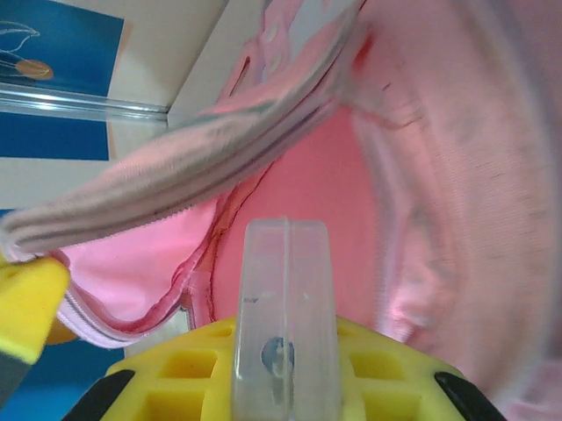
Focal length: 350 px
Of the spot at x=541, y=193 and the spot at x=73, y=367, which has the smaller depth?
The spot at x=541, y=193.
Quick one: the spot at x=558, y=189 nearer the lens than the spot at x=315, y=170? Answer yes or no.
Yes.
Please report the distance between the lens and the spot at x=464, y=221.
11.4 cm.
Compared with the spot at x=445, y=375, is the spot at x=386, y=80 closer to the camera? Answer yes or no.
No.
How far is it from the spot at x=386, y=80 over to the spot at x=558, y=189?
7.7 cm.
